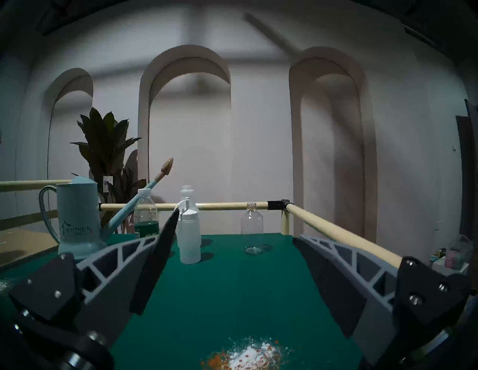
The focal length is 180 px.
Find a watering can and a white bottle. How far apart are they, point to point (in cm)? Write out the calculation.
Watering can: at (82, 237), depth ~ 41.2 cm
White bottle: at (188, 231), depth ~ 42.8 cm
Difference in the image plane ~ 28.4 cm
Depth difference = 42.8 - 41.2 = 1.6 cm
Straight-line distance = sqrt(difference in the image plane**2 + depth difference**2) = sqrt(28.4**2 + 1.6**2) = 28.4 cm
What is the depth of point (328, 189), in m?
1.680
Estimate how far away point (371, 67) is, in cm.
148.3
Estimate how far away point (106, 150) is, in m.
1.274
